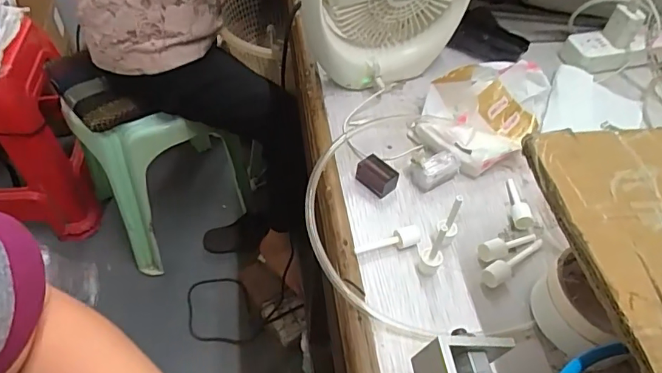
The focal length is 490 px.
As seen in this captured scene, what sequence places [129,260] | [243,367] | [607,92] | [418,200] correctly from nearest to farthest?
[418,200] < [607,92] < [243,367] < [129,260]

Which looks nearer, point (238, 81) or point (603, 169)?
point (603, 169)

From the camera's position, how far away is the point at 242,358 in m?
1.108

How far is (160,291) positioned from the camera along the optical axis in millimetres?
1202

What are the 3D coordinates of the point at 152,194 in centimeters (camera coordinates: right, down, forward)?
(-51.8, 2.2, 142.2)

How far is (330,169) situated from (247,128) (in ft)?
1.516

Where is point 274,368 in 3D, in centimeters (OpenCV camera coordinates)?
(-12.4, 40.0, 107.6)

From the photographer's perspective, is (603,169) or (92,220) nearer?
(603,169)

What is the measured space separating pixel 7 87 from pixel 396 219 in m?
0.949

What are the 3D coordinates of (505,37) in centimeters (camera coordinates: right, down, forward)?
(24.0, -20.5, 67.5)

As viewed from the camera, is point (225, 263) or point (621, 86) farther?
point (225, 263)

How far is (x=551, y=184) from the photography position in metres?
0.336

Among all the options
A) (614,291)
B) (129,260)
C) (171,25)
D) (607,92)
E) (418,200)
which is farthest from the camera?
(129,260)

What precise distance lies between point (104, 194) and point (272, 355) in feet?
2.099

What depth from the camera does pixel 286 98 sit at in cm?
87.5

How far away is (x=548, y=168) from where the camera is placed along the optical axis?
0.344 m

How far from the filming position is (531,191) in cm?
52.1

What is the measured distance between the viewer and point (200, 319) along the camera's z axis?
45.95 inches

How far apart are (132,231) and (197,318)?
0.840 feet

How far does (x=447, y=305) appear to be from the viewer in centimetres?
43.4

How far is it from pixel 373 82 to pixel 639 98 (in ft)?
1.153

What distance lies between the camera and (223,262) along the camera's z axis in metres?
1.250

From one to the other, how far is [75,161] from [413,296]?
107.7cm
